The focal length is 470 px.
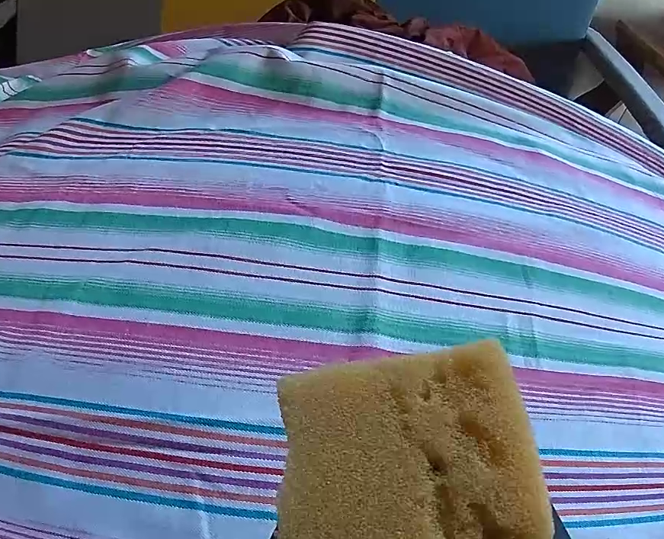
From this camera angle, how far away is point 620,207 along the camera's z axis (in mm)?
285

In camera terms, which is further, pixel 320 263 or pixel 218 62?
pixel 218 62

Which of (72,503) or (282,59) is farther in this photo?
(282,59)

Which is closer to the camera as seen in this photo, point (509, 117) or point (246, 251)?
point (246, 251)

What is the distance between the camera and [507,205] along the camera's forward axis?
0.258 metres

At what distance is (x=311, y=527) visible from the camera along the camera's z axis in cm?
8.1

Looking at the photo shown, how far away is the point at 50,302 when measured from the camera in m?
0.181

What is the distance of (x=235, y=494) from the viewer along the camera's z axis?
138mm

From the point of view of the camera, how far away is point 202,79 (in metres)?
0.285

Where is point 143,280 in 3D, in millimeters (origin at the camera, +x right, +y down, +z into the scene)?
(-82, 1, 193)

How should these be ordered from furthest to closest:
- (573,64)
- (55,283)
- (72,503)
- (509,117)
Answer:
(573,64) > (509,117) > (55,283) > (72,503)

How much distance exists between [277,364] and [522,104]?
296 mm

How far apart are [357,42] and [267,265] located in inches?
8.70

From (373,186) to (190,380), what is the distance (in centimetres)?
14.2

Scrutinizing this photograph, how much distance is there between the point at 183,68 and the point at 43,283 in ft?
0.589

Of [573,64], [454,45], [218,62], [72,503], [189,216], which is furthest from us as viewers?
[573,64]

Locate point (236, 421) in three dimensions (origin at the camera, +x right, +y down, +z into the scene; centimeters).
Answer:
(-3.5, 5.2, 15.6)

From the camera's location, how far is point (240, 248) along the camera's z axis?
0.211 metres

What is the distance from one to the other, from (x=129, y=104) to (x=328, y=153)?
0.451 ft

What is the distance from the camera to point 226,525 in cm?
13.1

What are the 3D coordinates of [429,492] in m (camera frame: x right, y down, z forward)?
(0.018, 0.043, 0.082)

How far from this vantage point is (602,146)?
34.3cm

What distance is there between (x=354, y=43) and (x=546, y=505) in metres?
0.341
